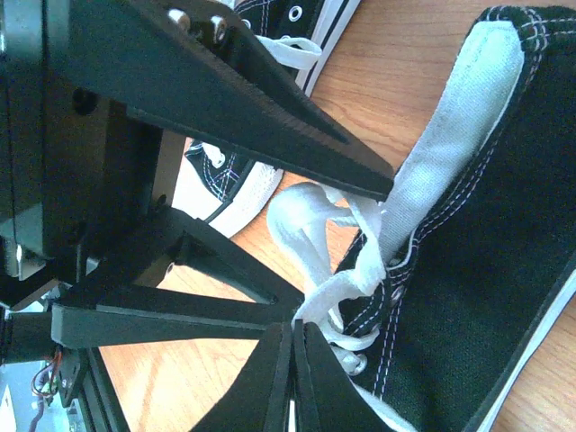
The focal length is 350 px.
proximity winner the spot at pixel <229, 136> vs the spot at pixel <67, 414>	the spot at pixel <229, 136>
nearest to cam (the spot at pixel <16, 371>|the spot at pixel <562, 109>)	the spot at pixel <562, 109>
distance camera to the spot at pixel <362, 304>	116 mm
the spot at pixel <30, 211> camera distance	86 mm
